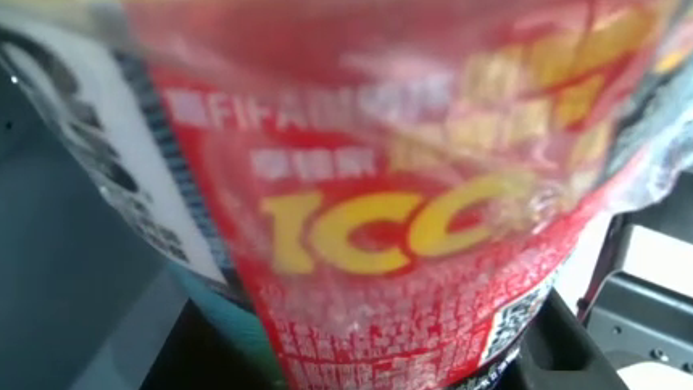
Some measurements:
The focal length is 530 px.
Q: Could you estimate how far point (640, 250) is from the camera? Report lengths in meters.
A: 0.454 m
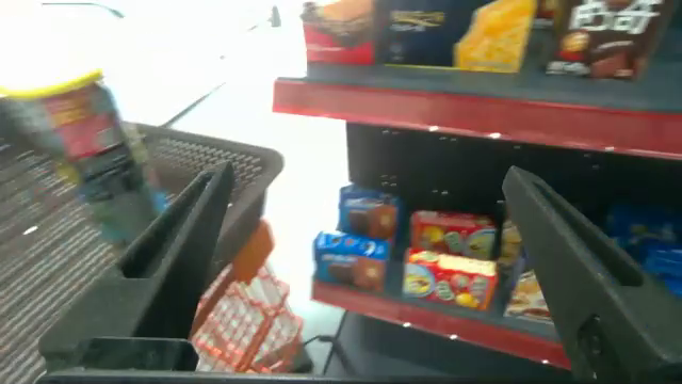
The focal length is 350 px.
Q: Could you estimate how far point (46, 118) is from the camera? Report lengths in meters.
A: 0.252 m
